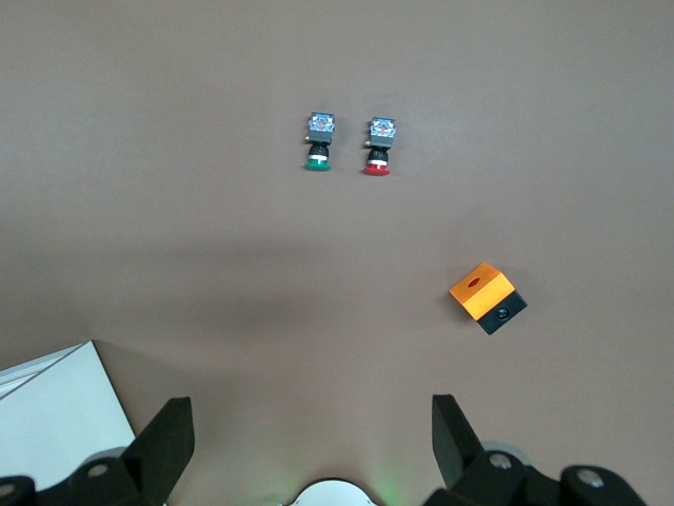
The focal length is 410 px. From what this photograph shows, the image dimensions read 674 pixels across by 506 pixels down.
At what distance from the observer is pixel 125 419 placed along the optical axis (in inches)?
26.79

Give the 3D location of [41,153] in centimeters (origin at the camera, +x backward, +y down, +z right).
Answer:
(-61.1, -15.3, -45.1)

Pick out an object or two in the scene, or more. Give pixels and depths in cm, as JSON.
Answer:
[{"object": "red button", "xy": [378, 143], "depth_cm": 57.9}, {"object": "orange block", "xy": [484, 296], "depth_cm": 57.7}]

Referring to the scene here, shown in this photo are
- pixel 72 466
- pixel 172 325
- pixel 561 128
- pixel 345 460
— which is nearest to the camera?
pixel 72 466

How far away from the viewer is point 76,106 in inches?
23.55

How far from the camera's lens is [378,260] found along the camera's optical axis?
0.65 metres

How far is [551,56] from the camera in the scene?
1.915ft

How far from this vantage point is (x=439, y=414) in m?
0.14

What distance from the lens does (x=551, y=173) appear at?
0.62 m

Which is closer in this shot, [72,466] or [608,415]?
[72,466]

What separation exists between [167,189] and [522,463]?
0.62 m

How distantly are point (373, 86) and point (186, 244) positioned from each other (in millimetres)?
371

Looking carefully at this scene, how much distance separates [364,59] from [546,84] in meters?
0.27

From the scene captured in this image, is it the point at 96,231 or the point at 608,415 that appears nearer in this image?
the point at 96,231

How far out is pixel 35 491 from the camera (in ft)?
0.34

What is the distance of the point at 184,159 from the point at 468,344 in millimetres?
536

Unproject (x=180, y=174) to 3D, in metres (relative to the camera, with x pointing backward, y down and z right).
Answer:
(-0.618, -0.122, -0.242)

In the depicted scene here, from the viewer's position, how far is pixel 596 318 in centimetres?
66.3
